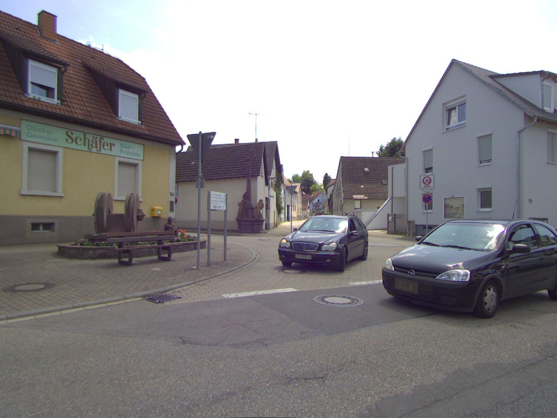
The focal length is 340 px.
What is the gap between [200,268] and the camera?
800 cm

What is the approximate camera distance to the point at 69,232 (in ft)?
43.1

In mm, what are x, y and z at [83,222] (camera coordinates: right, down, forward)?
(-7935, 532, 13561)

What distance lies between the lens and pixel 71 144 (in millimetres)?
13280

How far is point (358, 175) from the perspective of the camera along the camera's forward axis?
47246 mm

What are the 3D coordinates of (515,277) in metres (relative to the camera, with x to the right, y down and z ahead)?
(3.73, 1.03, 5.58)

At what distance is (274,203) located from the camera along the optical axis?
139 ft

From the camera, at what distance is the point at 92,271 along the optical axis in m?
7.28

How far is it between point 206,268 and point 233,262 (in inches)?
37.8

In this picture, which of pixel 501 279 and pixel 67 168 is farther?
pixel 67 168

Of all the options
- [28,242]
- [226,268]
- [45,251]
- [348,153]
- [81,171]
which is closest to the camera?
[226,268]

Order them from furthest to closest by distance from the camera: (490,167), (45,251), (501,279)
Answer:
(490,167) > (45,251) > (501,279)

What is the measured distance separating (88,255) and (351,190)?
127ft

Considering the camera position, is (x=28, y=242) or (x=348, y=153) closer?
(x=28, y=242)

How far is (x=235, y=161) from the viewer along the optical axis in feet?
88.4

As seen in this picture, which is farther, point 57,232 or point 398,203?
point 398,203

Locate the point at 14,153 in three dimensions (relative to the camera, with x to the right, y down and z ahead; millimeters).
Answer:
(-9345, -1886, 11704)

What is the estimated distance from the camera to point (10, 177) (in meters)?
11.6

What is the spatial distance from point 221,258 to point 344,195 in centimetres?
3636

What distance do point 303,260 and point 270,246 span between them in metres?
5.28

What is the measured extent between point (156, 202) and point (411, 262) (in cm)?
1336

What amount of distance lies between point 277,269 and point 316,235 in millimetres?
1266

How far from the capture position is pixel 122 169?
50.1 feet
